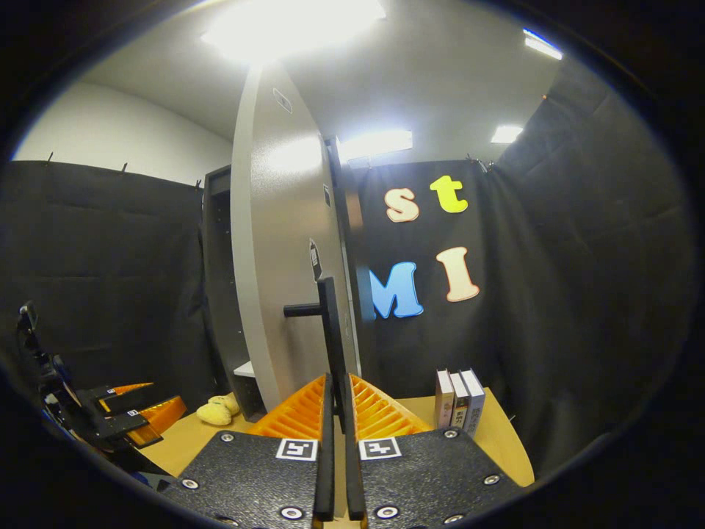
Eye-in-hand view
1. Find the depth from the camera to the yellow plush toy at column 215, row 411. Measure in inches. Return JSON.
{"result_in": 20.8}
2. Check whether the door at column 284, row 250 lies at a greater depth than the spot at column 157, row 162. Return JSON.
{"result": false}
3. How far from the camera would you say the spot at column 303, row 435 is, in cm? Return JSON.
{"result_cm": 7.3}
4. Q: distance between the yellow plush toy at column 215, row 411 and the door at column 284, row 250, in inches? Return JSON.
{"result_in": 30.9}
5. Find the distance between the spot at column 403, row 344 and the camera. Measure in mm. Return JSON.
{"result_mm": 1012}
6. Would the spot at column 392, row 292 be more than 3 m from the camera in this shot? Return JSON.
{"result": false}
